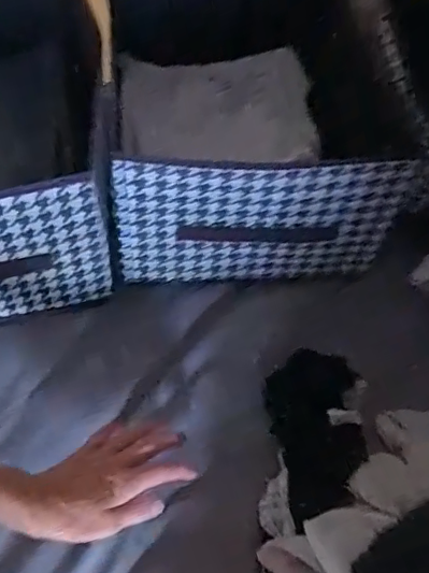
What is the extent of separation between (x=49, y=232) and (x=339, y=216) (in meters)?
0.288

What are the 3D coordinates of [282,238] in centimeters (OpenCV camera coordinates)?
(7.0, -5.0, 66.7)

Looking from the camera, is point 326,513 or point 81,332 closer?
point 326,513

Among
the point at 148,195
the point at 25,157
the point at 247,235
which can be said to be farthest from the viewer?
the point at 25,157

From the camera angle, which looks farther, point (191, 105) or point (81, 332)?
point (191, 105)

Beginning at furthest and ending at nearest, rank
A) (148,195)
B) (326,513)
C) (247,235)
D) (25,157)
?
1. (25,157)
2. (247,235)
3. (148,195)
4. (326,513)

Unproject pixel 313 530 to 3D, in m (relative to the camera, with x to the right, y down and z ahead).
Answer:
(0.087, 0.214, 0.530)

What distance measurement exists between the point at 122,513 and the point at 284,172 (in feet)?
1.092

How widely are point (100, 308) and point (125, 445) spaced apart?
0.666 ft

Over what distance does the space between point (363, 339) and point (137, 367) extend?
0.809ft

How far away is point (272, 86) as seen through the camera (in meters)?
0.859

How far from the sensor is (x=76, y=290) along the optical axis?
2.213ft

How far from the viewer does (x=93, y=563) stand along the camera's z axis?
1.735 ft

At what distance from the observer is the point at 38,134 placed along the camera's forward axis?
32.59 inches

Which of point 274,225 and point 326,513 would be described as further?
point 274,225

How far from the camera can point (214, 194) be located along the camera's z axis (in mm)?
596

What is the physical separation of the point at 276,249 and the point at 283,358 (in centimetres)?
11.9

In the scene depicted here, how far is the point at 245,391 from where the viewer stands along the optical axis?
0.638 meters

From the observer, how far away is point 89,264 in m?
0.646

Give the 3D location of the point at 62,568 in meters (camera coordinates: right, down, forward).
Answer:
(-0.136, 0.254, 0.526)

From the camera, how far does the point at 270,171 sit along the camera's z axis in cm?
57.4

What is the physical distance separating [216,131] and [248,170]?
0.307 m

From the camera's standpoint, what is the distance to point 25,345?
660mm
